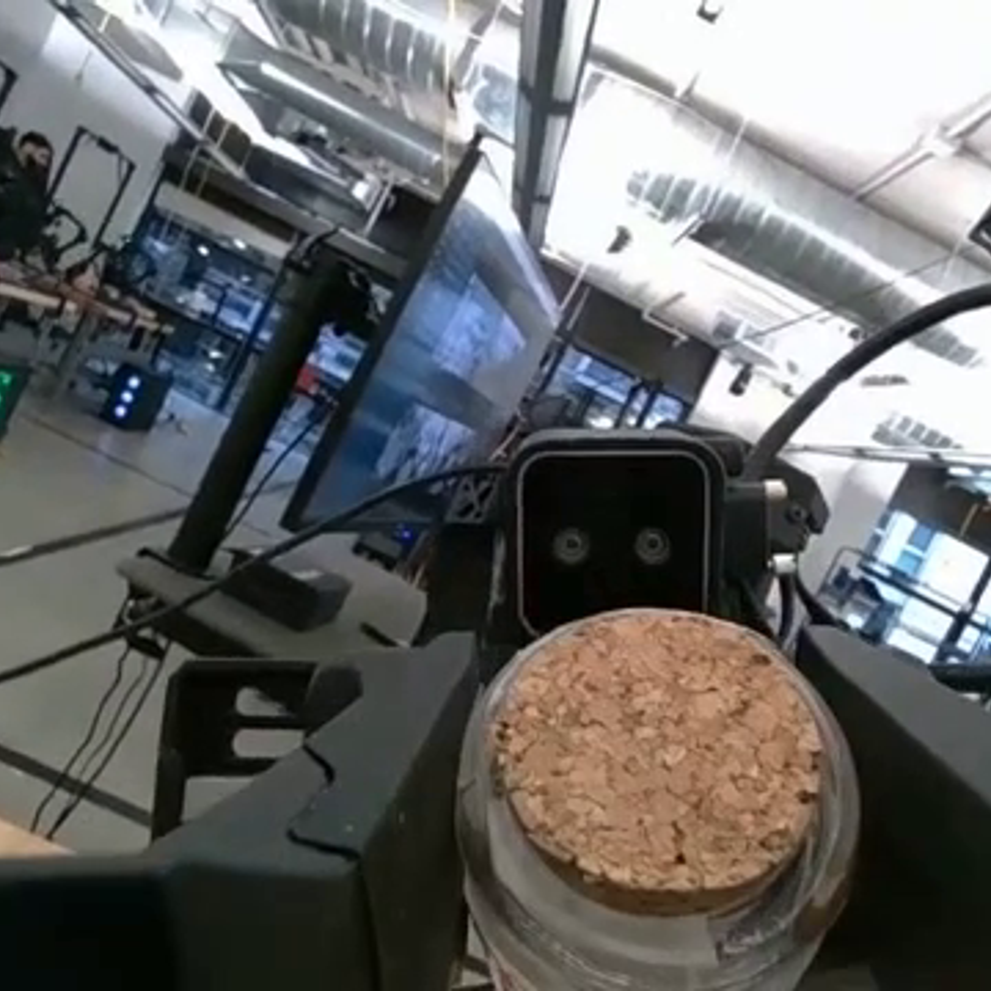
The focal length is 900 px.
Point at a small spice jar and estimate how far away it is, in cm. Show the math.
Pixel: (659, 780)
Edges: (461, 799), (857, 799)
Span in the image = 857 − 461 = 396 px
Real span ≈ 3.6 cm
Distance = focal length × real span / span in the image = 900 × 3.6 / 396 = 8.2 cm
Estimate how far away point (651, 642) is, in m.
0.09
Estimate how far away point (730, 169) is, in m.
4.11
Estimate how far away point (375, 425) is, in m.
0.95
